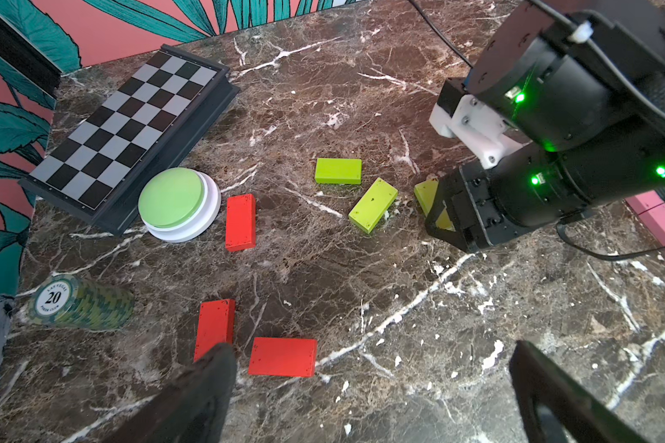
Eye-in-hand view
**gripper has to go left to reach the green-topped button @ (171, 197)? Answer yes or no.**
yes

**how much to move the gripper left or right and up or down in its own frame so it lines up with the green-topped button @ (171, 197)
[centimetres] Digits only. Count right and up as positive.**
-22.7, -6.0

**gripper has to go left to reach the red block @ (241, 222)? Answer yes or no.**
yes

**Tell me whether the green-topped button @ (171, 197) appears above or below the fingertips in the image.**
above

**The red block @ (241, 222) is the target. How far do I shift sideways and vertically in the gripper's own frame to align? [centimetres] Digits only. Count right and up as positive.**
-15.0, -8.6

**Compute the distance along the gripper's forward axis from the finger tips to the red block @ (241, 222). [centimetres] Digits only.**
21.9

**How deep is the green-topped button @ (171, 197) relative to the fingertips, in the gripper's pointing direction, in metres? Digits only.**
0.226

